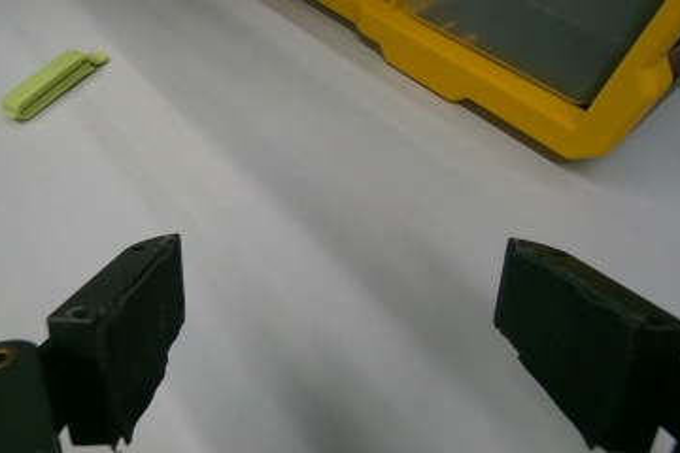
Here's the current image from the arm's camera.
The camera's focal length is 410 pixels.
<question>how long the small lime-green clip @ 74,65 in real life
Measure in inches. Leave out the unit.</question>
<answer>2.2</answer>
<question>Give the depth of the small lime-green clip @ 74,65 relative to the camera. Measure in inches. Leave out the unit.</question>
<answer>9.2</answer>
